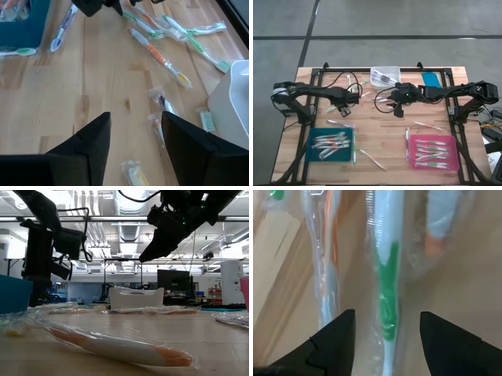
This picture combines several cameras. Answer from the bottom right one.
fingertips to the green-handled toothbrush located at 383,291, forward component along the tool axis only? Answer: approximately 8 millimetres
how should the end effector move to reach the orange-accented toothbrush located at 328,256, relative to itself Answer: left by 31 millimetres, then up by 24 millimetres, then forward by 25 millimetres
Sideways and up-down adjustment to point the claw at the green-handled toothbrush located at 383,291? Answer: left by 2 millimetres, then up by 11 millimetres
